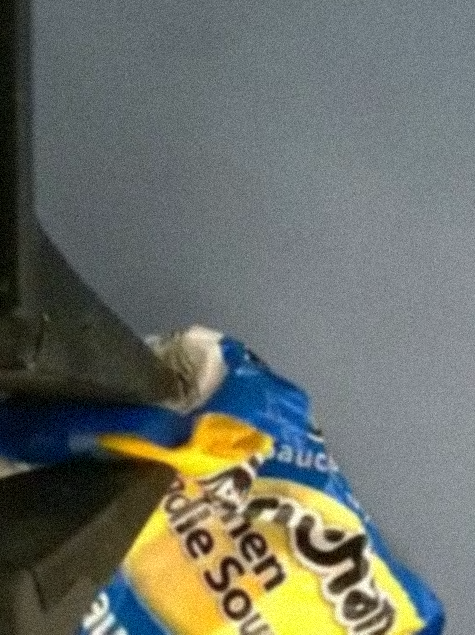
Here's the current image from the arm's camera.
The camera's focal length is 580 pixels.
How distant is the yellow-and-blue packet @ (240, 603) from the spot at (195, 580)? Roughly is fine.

11 mm

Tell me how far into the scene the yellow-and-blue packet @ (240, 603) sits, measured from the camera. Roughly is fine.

119 mm

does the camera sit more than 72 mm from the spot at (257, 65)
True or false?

true

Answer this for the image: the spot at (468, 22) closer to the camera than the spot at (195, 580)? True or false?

false

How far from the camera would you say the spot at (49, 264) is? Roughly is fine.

62 mm

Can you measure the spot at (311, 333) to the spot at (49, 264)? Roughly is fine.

101 mm

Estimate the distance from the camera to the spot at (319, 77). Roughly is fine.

154 mm

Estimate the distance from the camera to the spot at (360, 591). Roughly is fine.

126 mm

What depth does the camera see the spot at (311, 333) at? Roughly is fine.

155 mm

